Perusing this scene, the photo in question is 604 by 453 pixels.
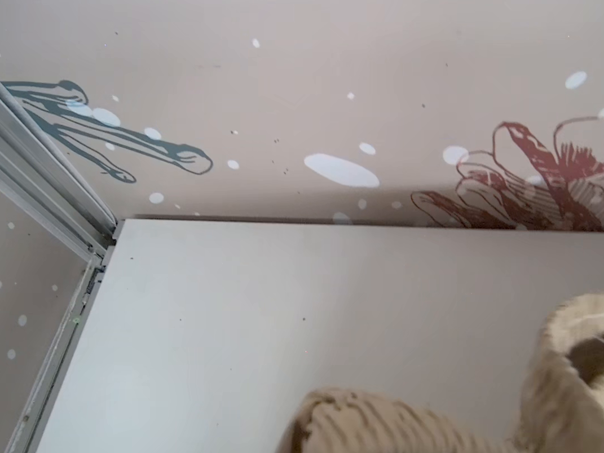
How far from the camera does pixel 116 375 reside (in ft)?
1.01

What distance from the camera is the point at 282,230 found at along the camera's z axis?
0.36 m

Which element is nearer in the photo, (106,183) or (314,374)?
(314,374)

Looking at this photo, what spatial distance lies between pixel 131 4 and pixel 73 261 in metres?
0.28

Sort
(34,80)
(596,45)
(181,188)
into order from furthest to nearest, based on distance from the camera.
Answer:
(181,188) > (34,80) > (596,45)

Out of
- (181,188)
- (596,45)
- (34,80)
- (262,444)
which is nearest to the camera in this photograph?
(596,45)

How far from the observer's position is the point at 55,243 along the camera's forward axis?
1.286ft

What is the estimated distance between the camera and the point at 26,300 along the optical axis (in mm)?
362

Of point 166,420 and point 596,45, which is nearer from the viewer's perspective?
point 596,45

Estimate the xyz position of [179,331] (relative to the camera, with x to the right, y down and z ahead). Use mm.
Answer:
(-105, 85, 321)

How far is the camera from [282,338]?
305 mm

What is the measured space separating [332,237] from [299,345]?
98mm

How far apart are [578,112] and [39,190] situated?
43.8cm

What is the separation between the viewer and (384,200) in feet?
1.13

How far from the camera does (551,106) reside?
0.26m

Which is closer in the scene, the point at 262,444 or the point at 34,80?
the point at 262,444

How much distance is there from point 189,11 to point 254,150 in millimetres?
106

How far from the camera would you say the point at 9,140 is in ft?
1.05

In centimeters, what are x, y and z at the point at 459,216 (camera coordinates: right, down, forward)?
(14.5, -0.7, 34.8)

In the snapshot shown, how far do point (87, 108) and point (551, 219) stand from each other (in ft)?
1.31

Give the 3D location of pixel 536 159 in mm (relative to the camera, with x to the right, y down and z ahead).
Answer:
(179, -47, 292)

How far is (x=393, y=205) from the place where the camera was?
34.9cm

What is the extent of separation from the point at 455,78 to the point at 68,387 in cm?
36.7
